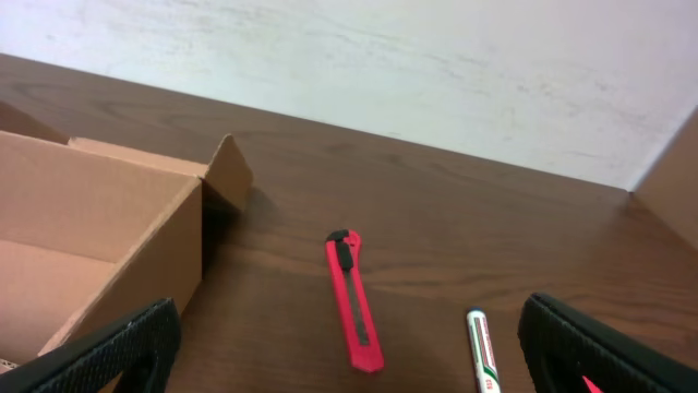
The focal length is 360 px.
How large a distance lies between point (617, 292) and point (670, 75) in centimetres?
39.5

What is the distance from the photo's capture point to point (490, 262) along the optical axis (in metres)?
0.390

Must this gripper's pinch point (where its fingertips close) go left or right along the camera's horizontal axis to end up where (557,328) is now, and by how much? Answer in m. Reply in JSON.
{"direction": "right", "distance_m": 0.048}

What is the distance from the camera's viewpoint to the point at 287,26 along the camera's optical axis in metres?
0.517

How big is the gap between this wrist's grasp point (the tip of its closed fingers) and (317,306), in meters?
0.208

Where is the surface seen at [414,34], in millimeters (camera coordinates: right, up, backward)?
(104, 241, -529)

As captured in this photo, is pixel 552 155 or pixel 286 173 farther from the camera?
pixel 552 155

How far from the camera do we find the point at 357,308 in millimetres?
293

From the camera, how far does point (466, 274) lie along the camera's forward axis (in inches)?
14.42

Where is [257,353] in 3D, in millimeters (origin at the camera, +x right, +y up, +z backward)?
(-62, -112, -249)

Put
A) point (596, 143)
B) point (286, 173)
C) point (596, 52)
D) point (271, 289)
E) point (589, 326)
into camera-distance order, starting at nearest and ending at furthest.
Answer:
point (589, 326)
point (271, 289)
point (286, 173)
point (596, 52)
point (596, 143)

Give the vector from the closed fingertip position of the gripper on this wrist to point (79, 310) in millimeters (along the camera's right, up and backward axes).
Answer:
(-110, -13, -50)

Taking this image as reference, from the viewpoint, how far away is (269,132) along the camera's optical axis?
21.10 inches

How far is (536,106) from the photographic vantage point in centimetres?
58.4

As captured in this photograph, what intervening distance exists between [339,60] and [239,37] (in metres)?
0.152

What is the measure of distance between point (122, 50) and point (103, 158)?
0.405 meters

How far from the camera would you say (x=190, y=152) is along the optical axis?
17.39 inches

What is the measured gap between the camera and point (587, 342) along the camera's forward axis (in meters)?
0.070

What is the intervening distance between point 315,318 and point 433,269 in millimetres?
140

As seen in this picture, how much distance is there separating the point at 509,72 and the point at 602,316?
37.4cm

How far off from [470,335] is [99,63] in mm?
640

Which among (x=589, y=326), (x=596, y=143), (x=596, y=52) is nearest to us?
(x=589, y=326)

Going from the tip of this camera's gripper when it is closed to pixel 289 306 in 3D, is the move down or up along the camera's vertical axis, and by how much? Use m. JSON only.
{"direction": "down", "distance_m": 0.056}

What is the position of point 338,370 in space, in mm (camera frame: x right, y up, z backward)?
(-5, -125, -251)

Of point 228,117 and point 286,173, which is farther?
point 228,117

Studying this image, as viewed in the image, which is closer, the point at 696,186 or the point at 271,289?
the point at 271,289

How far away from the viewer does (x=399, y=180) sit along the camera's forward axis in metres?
0.501
